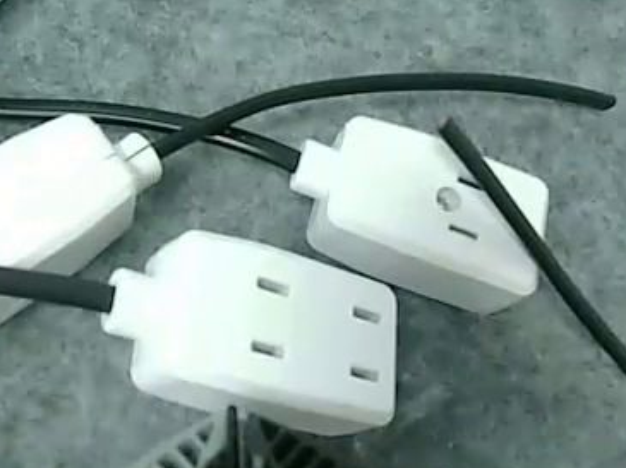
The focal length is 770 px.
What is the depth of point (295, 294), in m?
0.147
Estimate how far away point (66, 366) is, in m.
0.154
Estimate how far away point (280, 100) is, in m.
0.179
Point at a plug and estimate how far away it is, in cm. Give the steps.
Position in the image: (237, 323)
Opposite edges: (115, 302), (395, 360)
Size in pixels = sqrt((395 - 115)^2 + (360 - 302)^2) = 286 px
Physical size: about 5.5 cm
Distance = focal length * physical size / size in pixels = 770 * 5.5 / 286 = 14.8 cm
